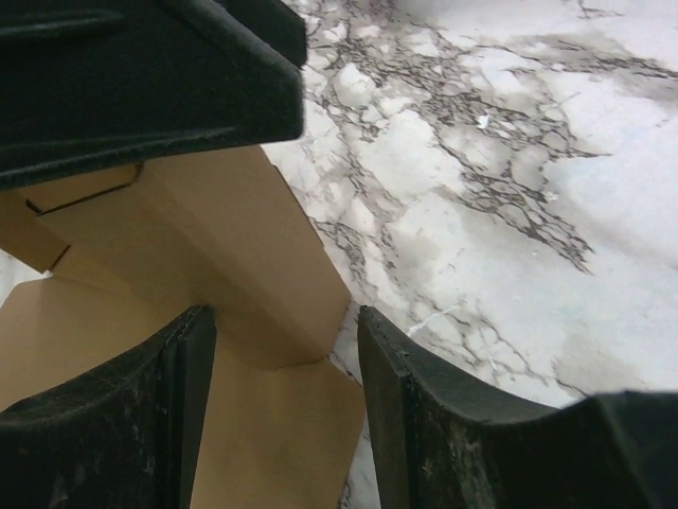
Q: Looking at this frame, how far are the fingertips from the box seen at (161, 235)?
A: Roughly 5.0 centimeters.
